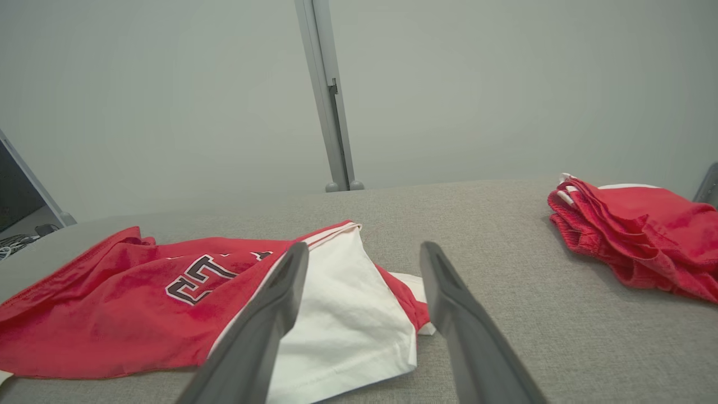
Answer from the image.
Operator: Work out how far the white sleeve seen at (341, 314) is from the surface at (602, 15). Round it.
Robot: roughly 0.77 meters
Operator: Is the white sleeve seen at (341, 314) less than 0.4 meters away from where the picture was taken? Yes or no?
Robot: yes
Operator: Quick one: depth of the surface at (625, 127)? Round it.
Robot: roughly 0.63 meters
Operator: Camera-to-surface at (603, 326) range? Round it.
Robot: roughly 0.20 meters
